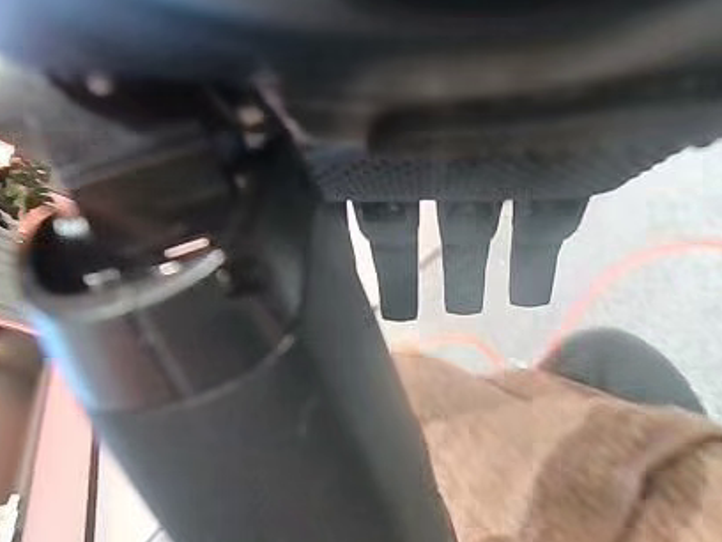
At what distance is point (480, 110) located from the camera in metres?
0.06

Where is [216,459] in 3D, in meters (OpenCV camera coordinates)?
(-0.017, 0.023, 0.063)

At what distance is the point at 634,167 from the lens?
6.4cm

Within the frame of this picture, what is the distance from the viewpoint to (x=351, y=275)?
72 mm

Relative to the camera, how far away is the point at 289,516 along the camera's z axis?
0.223 feet

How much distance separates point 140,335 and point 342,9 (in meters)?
0.04

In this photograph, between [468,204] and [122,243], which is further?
[468,204]

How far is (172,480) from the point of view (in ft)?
0.21

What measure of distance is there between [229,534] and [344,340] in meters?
0.03

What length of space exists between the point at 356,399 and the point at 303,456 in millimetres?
10

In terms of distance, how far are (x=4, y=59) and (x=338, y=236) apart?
3.7 centimetres

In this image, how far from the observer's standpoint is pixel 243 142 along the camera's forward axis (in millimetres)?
62

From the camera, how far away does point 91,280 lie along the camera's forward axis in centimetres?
6.2

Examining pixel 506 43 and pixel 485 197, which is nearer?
pixel 506 43

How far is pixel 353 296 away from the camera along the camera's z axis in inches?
2.80

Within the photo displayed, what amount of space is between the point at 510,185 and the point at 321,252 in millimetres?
27

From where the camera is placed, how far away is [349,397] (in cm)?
6.9

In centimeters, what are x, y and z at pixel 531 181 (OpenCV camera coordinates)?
(2.2, -1.2, 6.9)

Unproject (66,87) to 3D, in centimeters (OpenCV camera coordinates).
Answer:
(-2.9, -1.8, 5.9)
